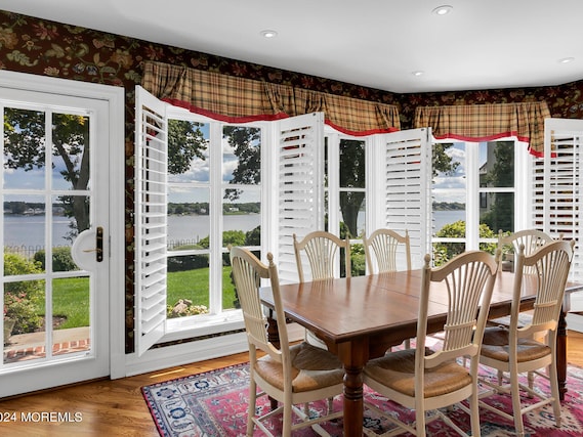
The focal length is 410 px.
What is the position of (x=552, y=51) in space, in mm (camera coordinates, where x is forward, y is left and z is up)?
(3235, -2101, 1342)

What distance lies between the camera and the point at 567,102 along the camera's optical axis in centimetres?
413

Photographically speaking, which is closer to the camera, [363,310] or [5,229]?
[363,310]

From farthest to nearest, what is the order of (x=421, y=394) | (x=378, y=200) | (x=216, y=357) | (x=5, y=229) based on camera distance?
(x=378, y=200) → (x=216, y=357) → (x=5, y=229) → (x=421, y=394)

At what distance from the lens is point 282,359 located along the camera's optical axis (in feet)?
6.19

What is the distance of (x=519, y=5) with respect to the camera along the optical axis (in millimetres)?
2500

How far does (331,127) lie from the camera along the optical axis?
13.3 feet

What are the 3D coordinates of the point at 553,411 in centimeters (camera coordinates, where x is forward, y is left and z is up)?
(238, -155, -114)

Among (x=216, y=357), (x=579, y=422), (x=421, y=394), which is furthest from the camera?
(x=216, y=357)

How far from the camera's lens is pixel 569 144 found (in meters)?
3.81

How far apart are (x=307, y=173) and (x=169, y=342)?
179cm

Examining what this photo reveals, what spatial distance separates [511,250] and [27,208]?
14.9 ft

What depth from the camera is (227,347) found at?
355 centimetres

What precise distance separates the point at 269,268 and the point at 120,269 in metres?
1.72

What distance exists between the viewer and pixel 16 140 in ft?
9.23

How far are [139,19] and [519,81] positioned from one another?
3515 mm

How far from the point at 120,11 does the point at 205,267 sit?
6.71 feet

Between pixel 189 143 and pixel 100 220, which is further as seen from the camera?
pixel 189 143

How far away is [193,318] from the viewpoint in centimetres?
361

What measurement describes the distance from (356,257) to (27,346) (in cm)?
300

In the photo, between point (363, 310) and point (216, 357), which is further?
point (216, 357)

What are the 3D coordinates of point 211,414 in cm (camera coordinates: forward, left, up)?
(253, 49, -120)

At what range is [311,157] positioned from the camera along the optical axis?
354cm
